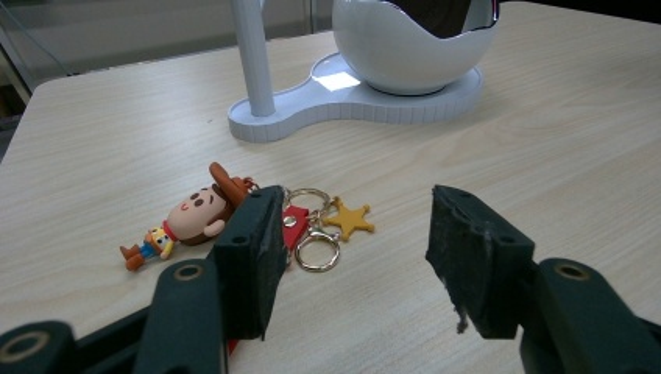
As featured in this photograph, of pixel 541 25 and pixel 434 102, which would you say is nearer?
pixel 434 102

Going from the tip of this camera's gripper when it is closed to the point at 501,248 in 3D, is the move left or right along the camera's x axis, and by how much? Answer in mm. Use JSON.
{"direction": "right", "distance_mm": 26}

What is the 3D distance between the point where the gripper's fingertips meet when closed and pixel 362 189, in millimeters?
103

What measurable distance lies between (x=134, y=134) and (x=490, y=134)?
289 mm

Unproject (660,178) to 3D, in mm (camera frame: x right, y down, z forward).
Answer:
(216, -6, 220)

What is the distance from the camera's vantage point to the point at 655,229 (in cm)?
18.5

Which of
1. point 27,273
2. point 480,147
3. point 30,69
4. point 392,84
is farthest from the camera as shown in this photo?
point 30,69

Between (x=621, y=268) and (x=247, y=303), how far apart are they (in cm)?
18.6

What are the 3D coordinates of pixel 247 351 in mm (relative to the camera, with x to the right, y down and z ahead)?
(-34, 67, 137)

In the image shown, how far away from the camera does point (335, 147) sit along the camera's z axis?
0.26m

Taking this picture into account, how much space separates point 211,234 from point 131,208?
7.0cm

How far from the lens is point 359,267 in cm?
16.9

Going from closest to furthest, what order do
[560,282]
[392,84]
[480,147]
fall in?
[560,282] → [480,147] → [392,84]

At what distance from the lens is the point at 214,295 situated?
2.43 inches

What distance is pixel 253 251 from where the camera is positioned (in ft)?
0.23

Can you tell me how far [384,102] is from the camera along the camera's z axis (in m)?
0.28

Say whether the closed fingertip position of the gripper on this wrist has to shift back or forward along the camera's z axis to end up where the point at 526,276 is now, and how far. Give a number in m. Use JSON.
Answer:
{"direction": "back", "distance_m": 0.042}

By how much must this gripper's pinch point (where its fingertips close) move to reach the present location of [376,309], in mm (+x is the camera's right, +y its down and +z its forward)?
(11, 47, 37)

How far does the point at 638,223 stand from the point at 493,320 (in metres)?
0.18

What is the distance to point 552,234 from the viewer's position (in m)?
0.18

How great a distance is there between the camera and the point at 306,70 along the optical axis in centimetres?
37.7

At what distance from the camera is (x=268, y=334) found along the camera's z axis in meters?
0.14

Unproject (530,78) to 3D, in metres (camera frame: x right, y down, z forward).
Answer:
(0.210, -0.114, 0.352)

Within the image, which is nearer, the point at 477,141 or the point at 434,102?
the point at 477,141

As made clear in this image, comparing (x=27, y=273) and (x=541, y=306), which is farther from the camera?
(x=27, y=273)

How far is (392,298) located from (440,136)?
0.505 feet
